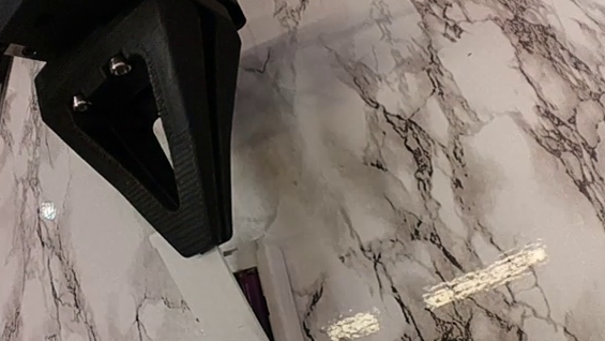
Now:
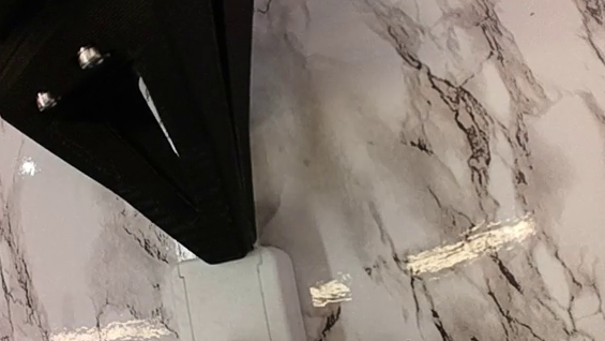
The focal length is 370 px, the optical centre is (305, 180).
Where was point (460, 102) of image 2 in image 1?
[408, 130]
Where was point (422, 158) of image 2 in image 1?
[379, 174]
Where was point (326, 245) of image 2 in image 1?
[310, 241]
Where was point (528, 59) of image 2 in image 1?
[464, 91]
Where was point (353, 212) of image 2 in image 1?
[330, 217]
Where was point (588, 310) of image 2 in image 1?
[525, 285]
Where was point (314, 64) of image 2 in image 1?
[299, 111]
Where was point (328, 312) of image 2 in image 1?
[313, 291]
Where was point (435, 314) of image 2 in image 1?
[394, 290]
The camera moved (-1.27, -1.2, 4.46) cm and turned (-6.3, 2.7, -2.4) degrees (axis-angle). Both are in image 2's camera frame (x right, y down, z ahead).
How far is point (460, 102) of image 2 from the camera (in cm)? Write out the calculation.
Same point in image 1: (408, 130)
Lens distortion: too large to triangulate
Estimated depth ~ 11.8 cm
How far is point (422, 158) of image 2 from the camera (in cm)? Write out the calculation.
Same point in image 1: (379, 174)
Lens distortion: small
Corrected for the turn = (379, 174) rotated by (6.3, -2.7, 2.4) degrees = (363, 136)
Shift in x = 363 - 422 = -59 px
Pixels from centre = 363 - 305 = 58 px
Depth = (focal length * move right - pixels from centre * move ahead) / shift = (370 * (-1.27) - 58 * 4.46) / (-59) = (-469.9 - 258.68) / (-59) = -728.58 / (-59) = 12.3 cm
